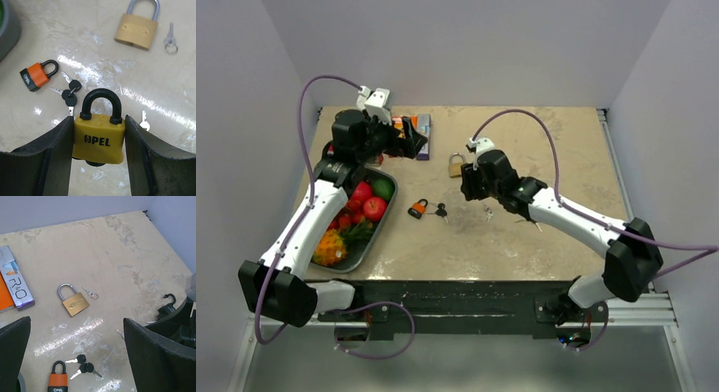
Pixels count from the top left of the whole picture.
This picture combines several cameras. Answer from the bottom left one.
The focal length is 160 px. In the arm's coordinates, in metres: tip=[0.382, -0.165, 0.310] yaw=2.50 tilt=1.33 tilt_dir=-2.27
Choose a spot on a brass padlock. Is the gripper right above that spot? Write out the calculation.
Brass padlock: at (73, 303)
Where the gripper would land: (52, 357)
Offset right in the image ≈ 0.044 m
Offset up in the image ≈ 0.147 m
Image right, in the arm's axes = (cos(yaw), sin(yaw)) = (cos(2.50), sin(2.50)) = (-0.801, 0.598)
Image up, in the arm's axes = (-sin(yaw), cos(yaw)) = (-0.598, -0.801)
Move = offset right × image right + offset up × image up = 0.044 × (-0.801, 0.598) + 0.147 × (-0.598, -0.801) = (-0.123, -0.091) m
New position = tip + move = (0.382, -0.165) + (-0.123, -0.091) = (0.259, -0.256) m
Length of the move = √((-0.123)² + (-0.091)²) = 0.153 m
Lined up (within 0.02 m)? 0.153 ≥ 0.02, so no
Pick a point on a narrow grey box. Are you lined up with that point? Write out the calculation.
Narrow grey box: at (13, 282)
Where the gripper would land: (52, 357)
Offset right in the image ≈ -0.120 m
Offset up in the image ≈ 0.172 m
Image right, in the arm's axes = (cos(yaw), sin(yaw)) = (cos(2.50), sin(2.50)) = (-0.801, 0.598)
Image up, in the arm's axes = (-sin(yaw), cos(yaw)) = (-0.598, -0.801)
Move = offset right × image right + offset up × image up = -0.120 × (-0.801, 0.598) + 0.172 × (-0.598, -0.801) = (-0.007, -0.210) m
New position = tip + move = (0.382, -0.165) + (-0.007, -0.210) = (0.375, -0.375) m
Length of the move = √((-0.007)² + (-0.210)²) = 0.210 m
Lined up (within 0.02 m)? 0.210 ≥ 0.02, so no
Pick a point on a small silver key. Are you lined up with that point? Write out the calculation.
Small silver key: at (89, 293)
Where the gripper would land: (52, 357)
Offset right in the image ≈ 0.100 m
Offset up in the image ≈ 0.193 m
Image right, in the arm's axes = (cos(yaw), sin(yaw)) = (cos(2.50), sin(2.50)) = (-0.801, 0.598)
Image up, in the arm's axes = (-sin(yaw), cos(yaw)) = (-0.598, -0.801)
Move = offset right × image right + offset up × image up = 0.100 × (-0.801, 0.598) + 0.193 × (-0.598, -0.801) = (-0.196, -0.095) m
New position = tip + move = (0.382, -0.165) + (-0.196, -0.095) = (0.186, -0.260) m
Length of the move = √((-0.196)² + (-0.095)²) = 0.218 m
Lined up (within 0.02 m)? 0.218 ≥ 0.02, so no
